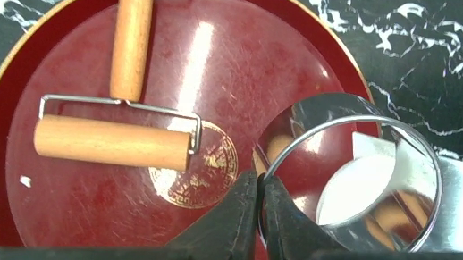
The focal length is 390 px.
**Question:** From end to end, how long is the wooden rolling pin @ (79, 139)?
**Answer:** 104 mm end to end.

